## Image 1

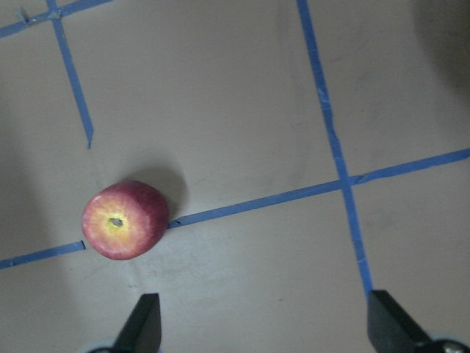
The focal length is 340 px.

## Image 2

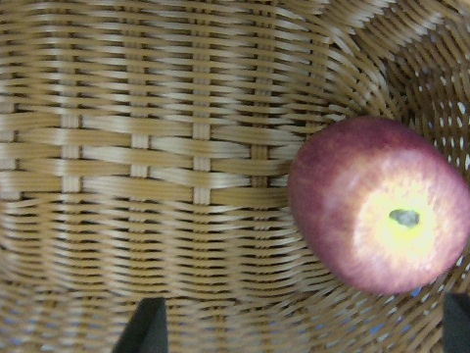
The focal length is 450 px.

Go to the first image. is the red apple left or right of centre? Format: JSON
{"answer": "left"}
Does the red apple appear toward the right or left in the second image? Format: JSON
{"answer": "right"}
